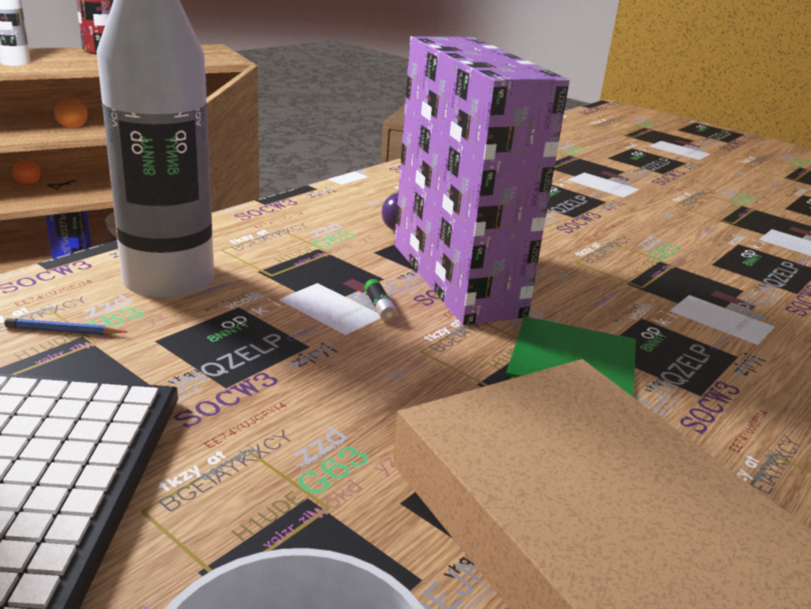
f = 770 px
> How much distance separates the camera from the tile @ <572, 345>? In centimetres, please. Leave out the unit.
60.6
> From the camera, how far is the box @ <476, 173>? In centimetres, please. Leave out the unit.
57.2
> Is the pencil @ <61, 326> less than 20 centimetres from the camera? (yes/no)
no
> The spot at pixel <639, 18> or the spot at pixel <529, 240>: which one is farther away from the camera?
spot at pixel <639, 18>
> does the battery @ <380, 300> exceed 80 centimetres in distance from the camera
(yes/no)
no
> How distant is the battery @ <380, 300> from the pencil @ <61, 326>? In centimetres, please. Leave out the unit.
24.0
